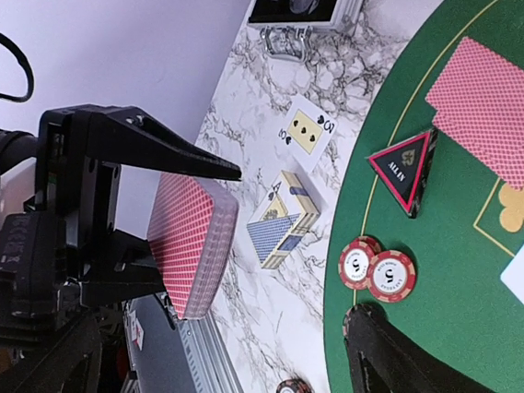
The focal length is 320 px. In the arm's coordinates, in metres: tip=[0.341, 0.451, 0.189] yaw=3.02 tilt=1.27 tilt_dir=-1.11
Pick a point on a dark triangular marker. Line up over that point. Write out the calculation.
Dark triangular marker: at (401, 166)
Going straight down, the gripper lands at: (225, 330)
Offset right in the picture: about -0.007 m (measured parallel to the ground, though from here the point appears right of the landing spot)
Offset up in the picture: about 0.101 m
Picture right, in the arm's axes = (cos(yaw), sin(yaw)) = (cos(3.02), sin(3.02)) = (-0.993, 0.121)
Picture up, in the arm's axes = (-sin(yaw), cos(yaw)) = (-0.121, -0.993)
Move = offset right * picture right + offset up * picture up = -0.007 * (-0.993, 0.121) + 0.101 * (-0.121, -0.993) = (-0.005, -0.101) m
Goal = tip + move = (0.341, 0.451) + (-0.005, -0.101) = (0.336, 0.350) m
Distance to move = sqrt((-0.005)^2 + (-0.101)^2) = 0.101 m
Lined up already (within 0.02 m)? 0.101 >= 0.02, so no
